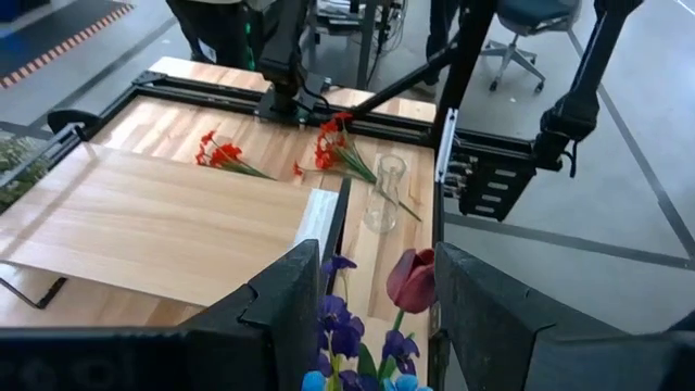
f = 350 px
How far away does the surface at 680,105 sit from the point where this was shot? I need it in m. Answer: 2.72 m.
Which sits further from the lens, the surface at 678,58 or the surface at 457,251? Answer: The surface at 678,58.
I want to know how far the surface at 225,236 is from the camera. I need it in m. Answer: 0.43 m.
How long would a straight line from the surface at 130,62 to the surface at 457,251 be? I need it in m. Answer: 2.97 m.
How much distance separates the camera from the surface at 330,34? I need it in m. Answer: 2.53 m.
